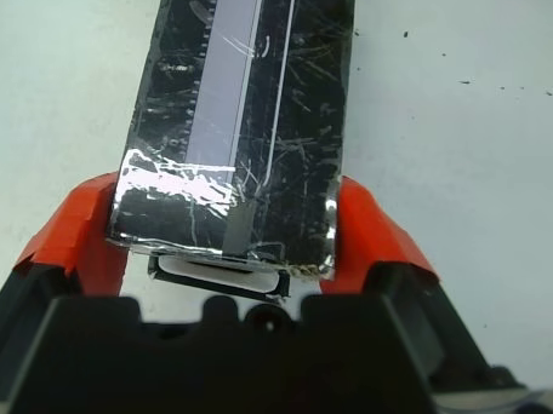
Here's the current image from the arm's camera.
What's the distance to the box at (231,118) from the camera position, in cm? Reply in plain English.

From the viewpoint of this photo, the box at (231,118) is 10.1 cm away.

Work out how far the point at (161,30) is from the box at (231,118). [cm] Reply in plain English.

The distance from the point at (161,30) to the box at (231,118) is 3.7 cm.

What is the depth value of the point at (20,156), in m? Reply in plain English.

Along the camera's viewing axis, the point at (20,156) is 0.137 m out.

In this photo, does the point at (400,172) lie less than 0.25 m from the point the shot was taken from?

yes

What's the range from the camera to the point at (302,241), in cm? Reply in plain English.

In this image, the depth of the point at (302,241) is roughly 9.4 cm.

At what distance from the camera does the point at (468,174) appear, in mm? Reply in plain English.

Looking through the camera, the point at (468,174) is about 164 mm away.

